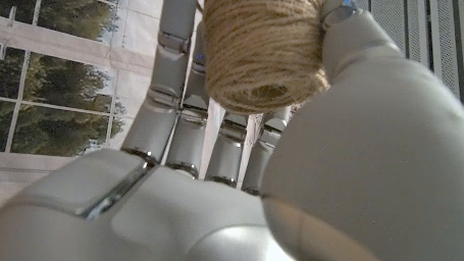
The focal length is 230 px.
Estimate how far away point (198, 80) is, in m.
0.117
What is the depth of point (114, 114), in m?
0.412
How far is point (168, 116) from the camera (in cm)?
10.3
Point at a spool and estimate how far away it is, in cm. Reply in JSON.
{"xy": [262, 17], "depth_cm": 9.1}
